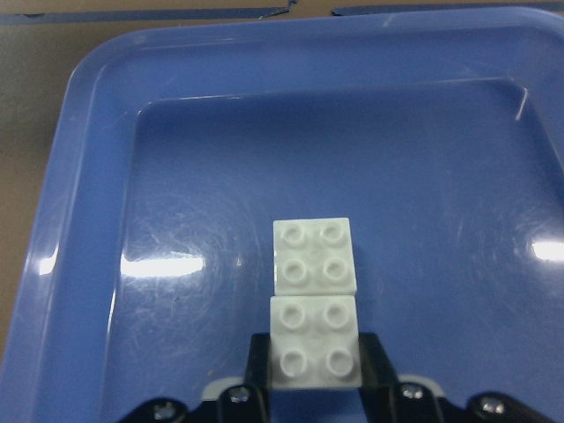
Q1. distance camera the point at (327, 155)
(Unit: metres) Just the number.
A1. 0.211

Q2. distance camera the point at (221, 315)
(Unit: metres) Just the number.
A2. 0.174

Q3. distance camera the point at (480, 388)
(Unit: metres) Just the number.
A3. 0.157

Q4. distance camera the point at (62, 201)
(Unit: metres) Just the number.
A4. 0.170

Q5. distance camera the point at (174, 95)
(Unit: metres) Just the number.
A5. 0.230

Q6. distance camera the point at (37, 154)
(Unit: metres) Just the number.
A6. 0.219

